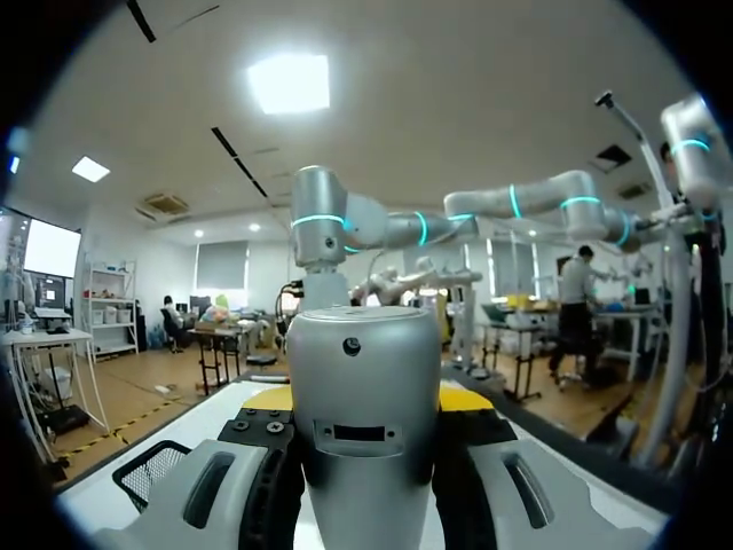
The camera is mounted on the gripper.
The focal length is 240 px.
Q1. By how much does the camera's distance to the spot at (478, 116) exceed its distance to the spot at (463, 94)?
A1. By about 0.25 m.

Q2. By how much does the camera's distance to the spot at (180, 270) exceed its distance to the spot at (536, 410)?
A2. By about 2.73 m.

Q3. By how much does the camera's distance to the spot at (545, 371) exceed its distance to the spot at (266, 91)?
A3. By about 1.07 m.

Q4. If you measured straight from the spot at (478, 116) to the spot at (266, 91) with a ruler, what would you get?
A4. Estimated: 1.87 m.

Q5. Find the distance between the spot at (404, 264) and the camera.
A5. Estimated at 5.11 m.

